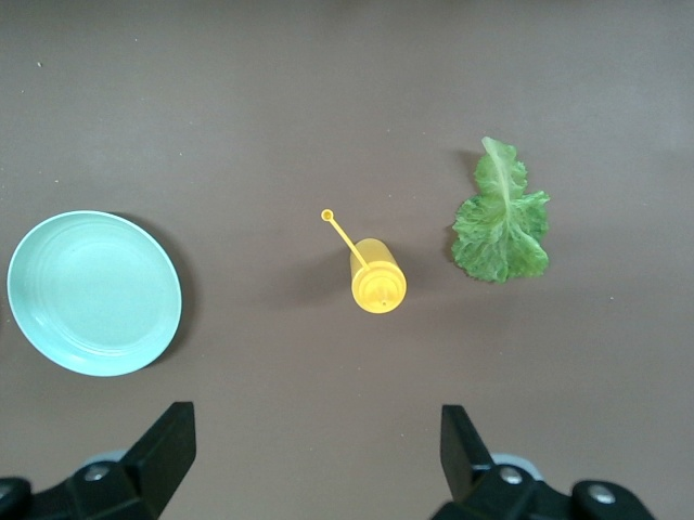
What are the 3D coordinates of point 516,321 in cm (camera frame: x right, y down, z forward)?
(20.7, 7.4, 51.8)

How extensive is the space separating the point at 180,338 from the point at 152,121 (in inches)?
10.16

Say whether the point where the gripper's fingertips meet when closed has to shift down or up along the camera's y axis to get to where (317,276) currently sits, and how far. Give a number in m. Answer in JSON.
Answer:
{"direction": "up", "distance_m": 0.042}

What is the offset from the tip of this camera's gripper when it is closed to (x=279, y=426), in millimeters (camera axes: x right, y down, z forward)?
(-81, 155, 380)

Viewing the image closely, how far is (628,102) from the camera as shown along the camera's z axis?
1.535 feet

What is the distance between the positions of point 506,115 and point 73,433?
670 millimetres

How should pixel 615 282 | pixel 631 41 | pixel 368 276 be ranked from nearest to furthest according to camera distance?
pixel 368 276 < pixel 631 41 < pixel 615 282

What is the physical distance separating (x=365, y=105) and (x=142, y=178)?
0.27 metres

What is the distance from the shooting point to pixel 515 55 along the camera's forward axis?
0.46 metres

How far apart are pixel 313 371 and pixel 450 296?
0.19m

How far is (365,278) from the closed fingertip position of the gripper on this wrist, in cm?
20.0

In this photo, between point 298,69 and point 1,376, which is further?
point 1,376

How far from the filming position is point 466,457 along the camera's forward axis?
0.12m

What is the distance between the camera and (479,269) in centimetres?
49.7

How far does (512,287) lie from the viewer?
0.51m

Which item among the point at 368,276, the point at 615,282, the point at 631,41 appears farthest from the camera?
the point at 615,282

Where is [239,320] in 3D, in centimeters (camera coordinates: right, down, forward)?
(-13.6, 7.2, 51.4)

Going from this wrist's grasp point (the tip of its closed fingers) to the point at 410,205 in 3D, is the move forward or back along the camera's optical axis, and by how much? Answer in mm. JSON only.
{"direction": "forward", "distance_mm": 325}

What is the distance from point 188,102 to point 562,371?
0.56 meters

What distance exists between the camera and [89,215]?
18.45 inches

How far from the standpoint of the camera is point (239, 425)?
1.782ft

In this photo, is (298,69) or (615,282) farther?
(615,282)

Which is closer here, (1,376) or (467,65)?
(467,65)

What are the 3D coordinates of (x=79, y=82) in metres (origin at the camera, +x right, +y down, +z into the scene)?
(-0.299, -0.198, 0.460)

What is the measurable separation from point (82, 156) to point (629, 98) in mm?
623

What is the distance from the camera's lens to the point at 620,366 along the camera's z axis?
0.53 meters

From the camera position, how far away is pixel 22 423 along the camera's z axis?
540mm
